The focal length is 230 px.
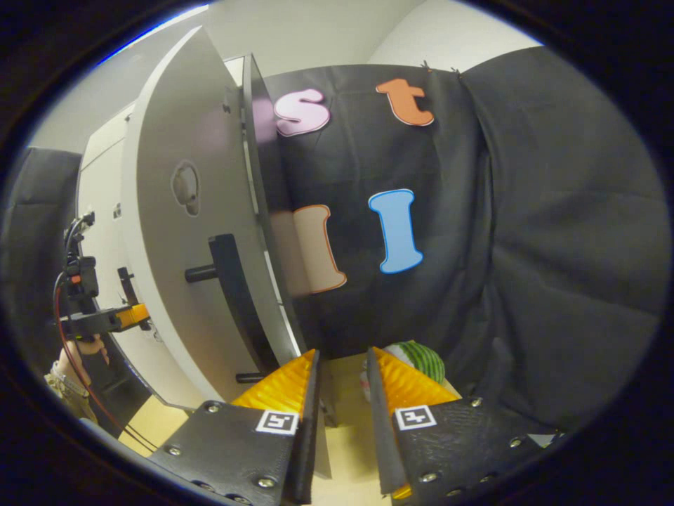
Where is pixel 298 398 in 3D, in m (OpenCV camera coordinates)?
(-0.017, 0.071, 0.081)

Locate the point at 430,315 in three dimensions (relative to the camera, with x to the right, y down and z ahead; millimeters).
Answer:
(295, 217, 662)

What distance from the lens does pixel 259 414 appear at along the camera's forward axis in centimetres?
6.0

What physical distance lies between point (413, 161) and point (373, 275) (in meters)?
0.377

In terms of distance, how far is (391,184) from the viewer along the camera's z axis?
578mm

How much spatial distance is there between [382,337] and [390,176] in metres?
0.535

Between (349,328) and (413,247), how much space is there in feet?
1.069

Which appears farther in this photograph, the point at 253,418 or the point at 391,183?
the point at 391,183

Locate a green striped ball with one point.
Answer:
(418, 355)

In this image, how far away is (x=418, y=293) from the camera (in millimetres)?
642

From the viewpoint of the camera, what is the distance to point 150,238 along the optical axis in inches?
3.33

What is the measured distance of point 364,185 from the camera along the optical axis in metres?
0.579

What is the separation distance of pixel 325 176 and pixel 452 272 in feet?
1.556

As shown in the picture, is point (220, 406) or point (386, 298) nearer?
point (220, 406)

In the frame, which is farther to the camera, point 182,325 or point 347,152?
point 347,152

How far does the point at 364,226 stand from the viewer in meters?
0.600

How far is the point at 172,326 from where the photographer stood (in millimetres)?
88

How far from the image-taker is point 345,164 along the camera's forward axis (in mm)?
567
